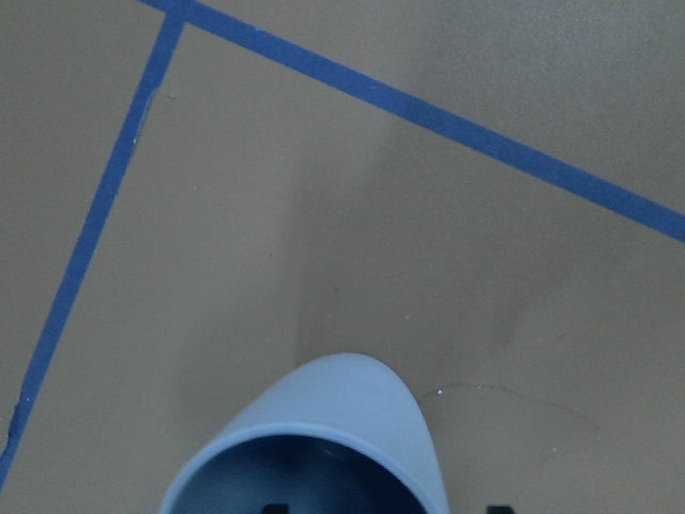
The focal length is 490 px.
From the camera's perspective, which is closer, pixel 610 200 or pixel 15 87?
pixel 610 200

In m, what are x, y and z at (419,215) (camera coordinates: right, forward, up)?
(0.033, 0.215, 0.017)

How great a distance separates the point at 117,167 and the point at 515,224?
0.596 ft

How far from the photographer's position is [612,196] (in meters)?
0.20

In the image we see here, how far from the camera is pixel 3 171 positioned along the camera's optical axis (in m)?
0.24

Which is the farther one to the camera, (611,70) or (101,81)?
(101,81)

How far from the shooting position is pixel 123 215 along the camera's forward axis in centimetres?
23.3

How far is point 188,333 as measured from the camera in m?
0.23

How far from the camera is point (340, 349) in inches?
8.90

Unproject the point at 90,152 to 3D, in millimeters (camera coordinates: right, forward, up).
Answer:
(-118, 232, 48)

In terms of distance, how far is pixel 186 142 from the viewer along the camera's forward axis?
0.23 metres

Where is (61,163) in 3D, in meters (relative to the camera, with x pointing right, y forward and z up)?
(-0.133, 0.234, 0.044)

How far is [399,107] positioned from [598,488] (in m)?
0.19

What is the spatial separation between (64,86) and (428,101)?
0.17 metres

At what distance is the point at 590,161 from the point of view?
0.668ft

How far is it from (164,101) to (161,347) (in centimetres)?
11.5

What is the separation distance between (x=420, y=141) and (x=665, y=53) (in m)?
0.10

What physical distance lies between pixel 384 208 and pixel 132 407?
157 mm

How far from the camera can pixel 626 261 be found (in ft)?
0.68

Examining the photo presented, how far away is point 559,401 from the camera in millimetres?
216
